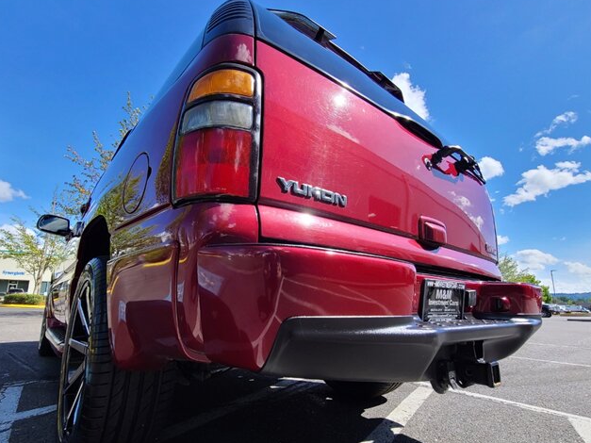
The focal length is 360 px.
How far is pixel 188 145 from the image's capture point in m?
1.17

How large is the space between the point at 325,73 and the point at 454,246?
3.57ft

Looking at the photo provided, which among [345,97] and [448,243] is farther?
[448,243]

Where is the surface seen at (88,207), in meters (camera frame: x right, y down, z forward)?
(-1.61, -0.11, 2.70)

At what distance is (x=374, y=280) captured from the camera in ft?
3.83

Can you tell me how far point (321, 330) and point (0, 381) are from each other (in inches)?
139

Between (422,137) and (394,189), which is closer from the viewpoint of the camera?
(394,189)

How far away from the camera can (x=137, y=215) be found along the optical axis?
1.40m

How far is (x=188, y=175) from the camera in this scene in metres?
1.12

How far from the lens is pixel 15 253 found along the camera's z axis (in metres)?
21.7

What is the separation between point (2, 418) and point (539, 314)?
11.0 feet

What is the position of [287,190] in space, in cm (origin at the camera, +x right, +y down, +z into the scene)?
(-3, -10, 117)

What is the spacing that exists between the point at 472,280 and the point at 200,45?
172 centimetres

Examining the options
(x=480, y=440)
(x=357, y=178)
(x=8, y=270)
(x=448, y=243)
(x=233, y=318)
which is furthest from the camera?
(x=8, y=270)

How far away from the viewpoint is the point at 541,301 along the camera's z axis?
90.2 inches

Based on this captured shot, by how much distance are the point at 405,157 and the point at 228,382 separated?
2.60m

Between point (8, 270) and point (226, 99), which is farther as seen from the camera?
point (8, 270)

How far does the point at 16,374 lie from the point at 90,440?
2.73 m

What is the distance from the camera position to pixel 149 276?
3.80 ft

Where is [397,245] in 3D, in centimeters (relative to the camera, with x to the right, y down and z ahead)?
(39, 9, 145)

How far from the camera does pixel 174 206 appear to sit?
115 centimetres

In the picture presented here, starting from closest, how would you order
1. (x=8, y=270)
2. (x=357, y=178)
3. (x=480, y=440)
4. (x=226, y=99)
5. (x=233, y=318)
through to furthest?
(x=233, y=318) → (x=226, y=99) → (x=357, y=178) → (x=480, y=440) → (x=8, y=270)

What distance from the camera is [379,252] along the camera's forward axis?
1.31m
